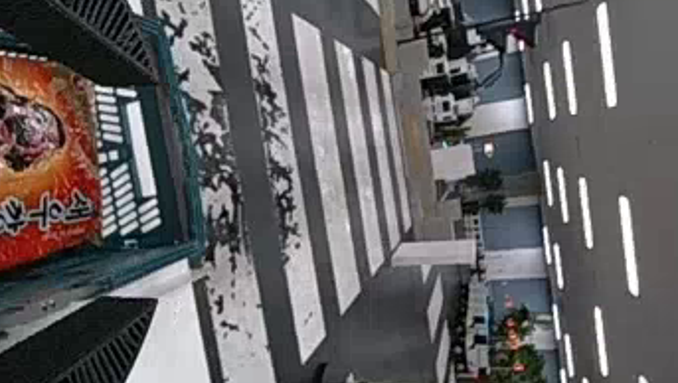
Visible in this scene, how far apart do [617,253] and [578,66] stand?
302.2 cm

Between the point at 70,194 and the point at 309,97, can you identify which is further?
the point at 309,97

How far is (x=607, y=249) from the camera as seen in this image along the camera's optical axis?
675.5 cm

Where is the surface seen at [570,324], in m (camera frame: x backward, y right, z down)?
(-10.681, 5.540, 3.224)

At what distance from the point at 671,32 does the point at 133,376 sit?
15.706 ft

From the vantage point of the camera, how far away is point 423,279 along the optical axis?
267.59 inches

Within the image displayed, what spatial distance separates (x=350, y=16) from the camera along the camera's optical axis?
463.4 cm

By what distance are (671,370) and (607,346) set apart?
9.657 feet

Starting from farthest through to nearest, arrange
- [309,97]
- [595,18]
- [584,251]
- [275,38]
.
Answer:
[584,251] > [595,18] > [309,97] > [275,38]

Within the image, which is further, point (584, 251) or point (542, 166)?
point (542, 166)

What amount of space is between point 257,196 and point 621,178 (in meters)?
5.27

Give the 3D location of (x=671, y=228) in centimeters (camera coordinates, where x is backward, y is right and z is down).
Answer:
(-430.0, 315.9, 35.1)

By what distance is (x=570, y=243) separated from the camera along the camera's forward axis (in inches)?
385.64

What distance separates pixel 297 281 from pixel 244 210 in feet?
2.25

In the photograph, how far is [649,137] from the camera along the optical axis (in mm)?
4570

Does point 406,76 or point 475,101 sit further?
point 475,101

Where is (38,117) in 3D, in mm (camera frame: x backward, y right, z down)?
(-316, -235, -58)

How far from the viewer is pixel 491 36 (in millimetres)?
5908

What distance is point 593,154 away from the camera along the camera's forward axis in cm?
683.5

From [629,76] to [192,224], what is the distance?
18.884 feet

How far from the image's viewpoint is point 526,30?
19.026 ft

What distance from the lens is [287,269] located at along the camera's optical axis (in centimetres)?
250.6

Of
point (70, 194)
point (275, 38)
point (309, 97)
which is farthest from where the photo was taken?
point (309, 97)
